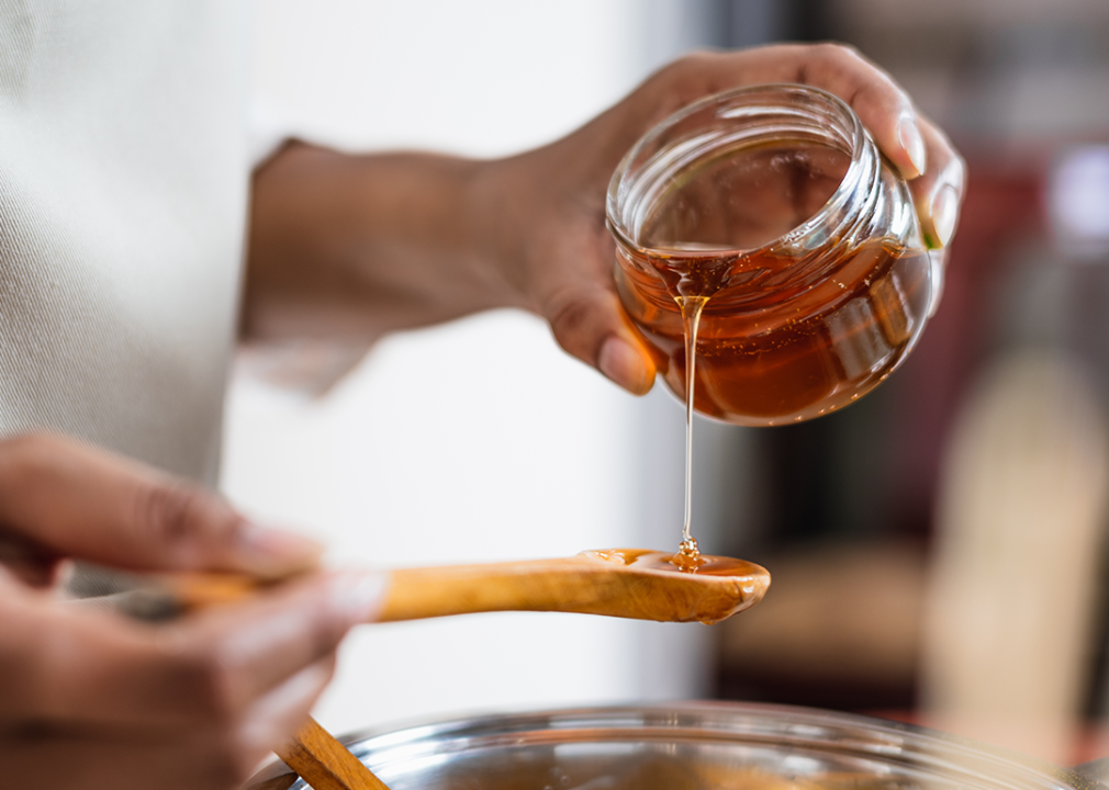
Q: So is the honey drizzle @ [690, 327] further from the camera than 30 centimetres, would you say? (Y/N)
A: Y
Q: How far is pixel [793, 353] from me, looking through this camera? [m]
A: Somewhere near 0.40 metres.
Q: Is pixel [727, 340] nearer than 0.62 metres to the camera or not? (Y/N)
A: Y
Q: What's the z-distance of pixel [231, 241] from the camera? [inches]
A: It's roughly 21 inches from the lens.
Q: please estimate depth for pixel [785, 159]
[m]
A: Close to 0.45 metres.
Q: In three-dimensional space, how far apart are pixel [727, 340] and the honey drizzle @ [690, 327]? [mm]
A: 10 millimetres
